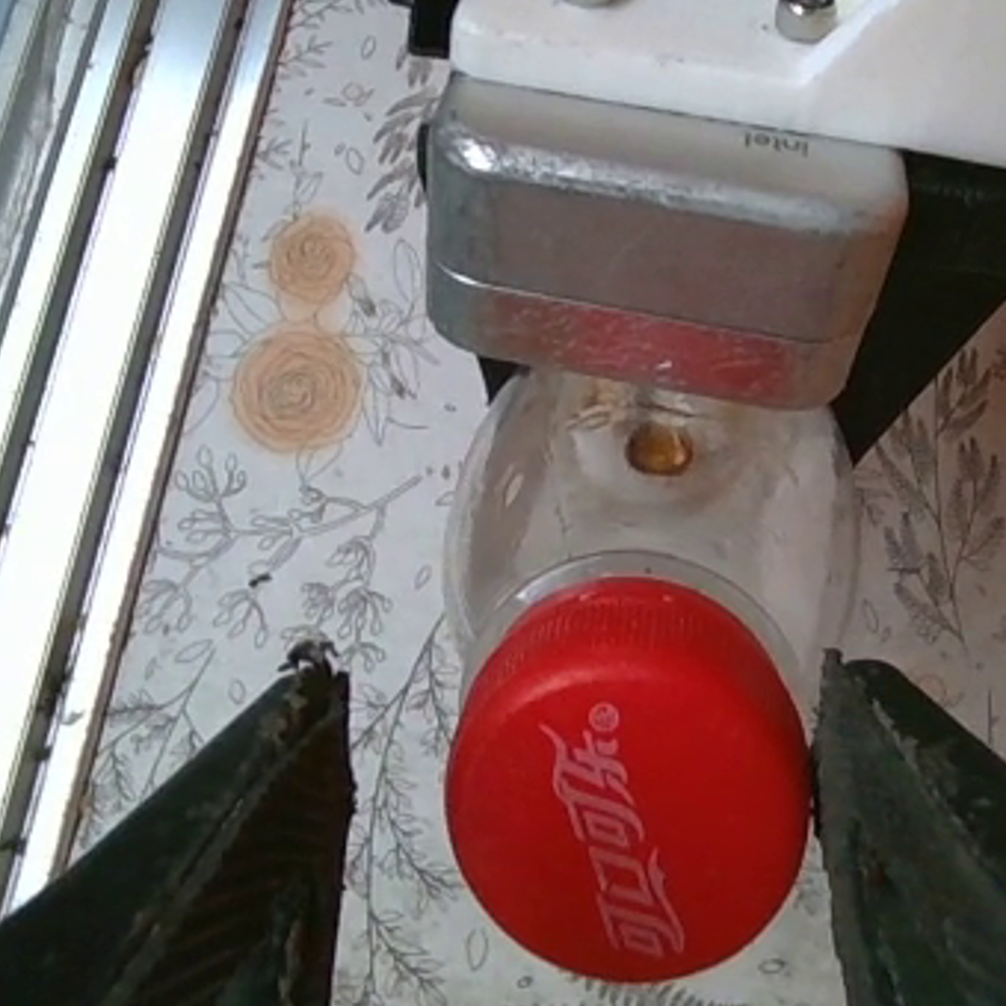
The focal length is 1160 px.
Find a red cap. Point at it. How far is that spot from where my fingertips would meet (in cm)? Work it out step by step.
Where the fingertips would meet: pixel (581, 719), depth ≈ 9.6 cm
Red cap: pixel (628, 764), depth ≈ 9.0 cm
Ahead = object depth − fingertip depth = 9.0 − 9.6 = -0.6 cm
Right of the fingertips ≈ 0.4 cm
Down from the fingertips ≈ 0.2 cm
Straight-line distance = √(ahead² + right² + down²) = √((-0.6)² + 0.4² + 0.2²) = 0.7 cm
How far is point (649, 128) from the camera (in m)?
0.099
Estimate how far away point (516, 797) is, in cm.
9.2
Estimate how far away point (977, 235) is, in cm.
10.4
